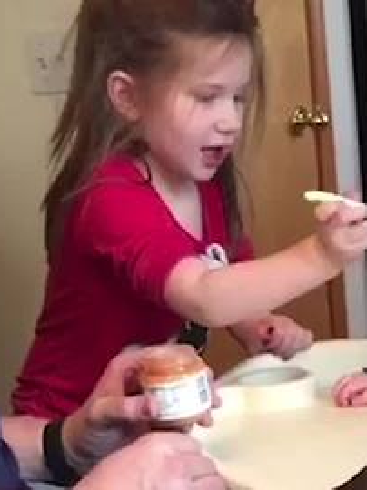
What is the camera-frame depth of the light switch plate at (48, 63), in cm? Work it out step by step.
Edge pixels: (50, 32), (50, 95)
Physical size parallel to the image plane ≈ 12.1 cm
Size in the image = 95 - 32 = 63 px
Focal length ≈ 1380 px
Distance from the camera = focal length * physical size / size in the image = 1380 * 12.1 / 63 = 265.0 cm
